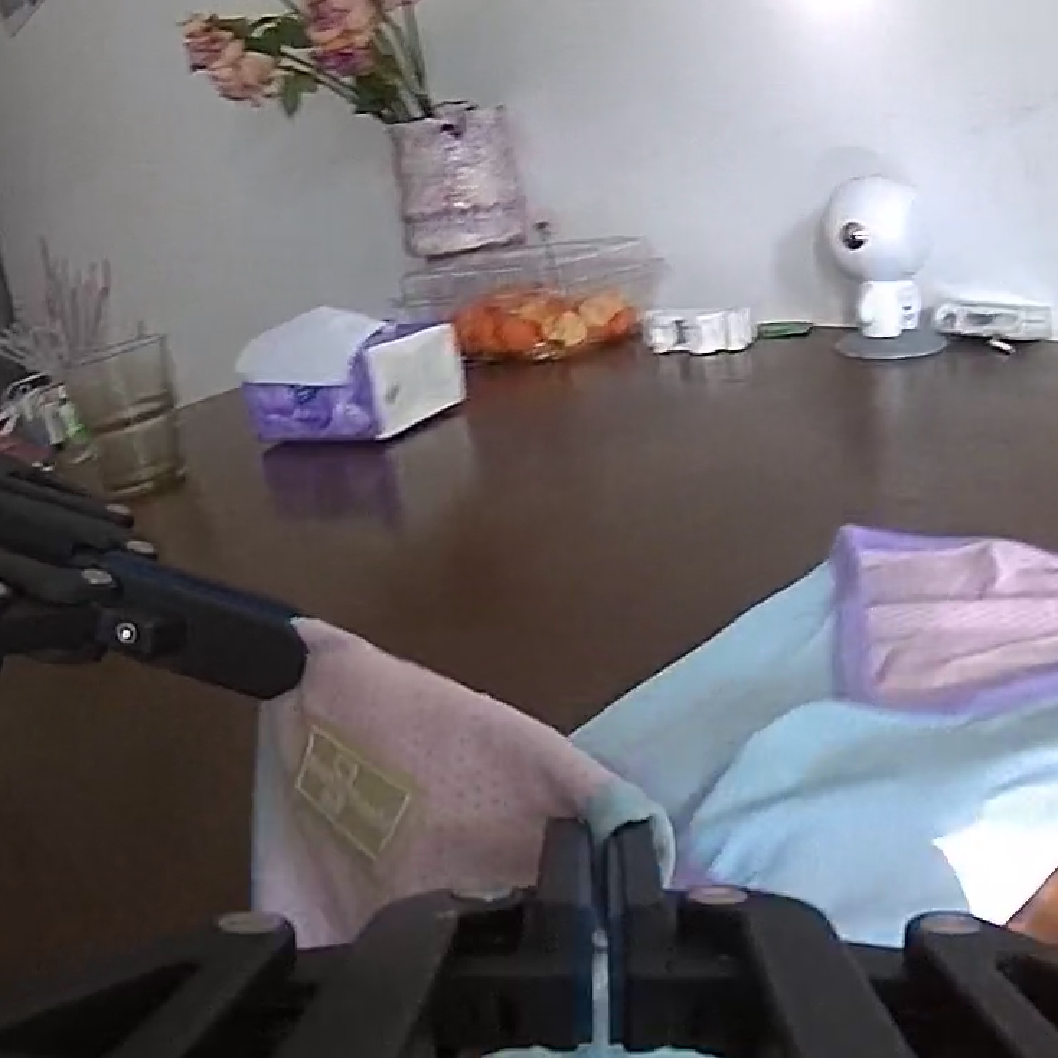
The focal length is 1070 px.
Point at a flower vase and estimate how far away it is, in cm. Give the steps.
Pixel: (457, 183)
Endpoints: (397, 189), (520, 169)
Size in pixels = sqrt((520 - 397)^2 + (189 - 169)^2) = 125 px
True size ≈ 12.8 cm
Distance from the camera = focal length * true size / size in pixels = 1070 * 12.8 / 125 = 109.6 cm
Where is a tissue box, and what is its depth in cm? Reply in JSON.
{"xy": [353, 378], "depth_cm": 71.8}
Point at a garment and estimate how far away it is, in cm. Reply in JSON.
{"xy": [901, 745], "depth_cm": 28.6}
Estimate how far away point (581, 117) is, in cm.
99.1
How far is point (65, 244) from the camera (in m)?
2.292
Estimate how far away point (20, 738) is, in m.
0.408
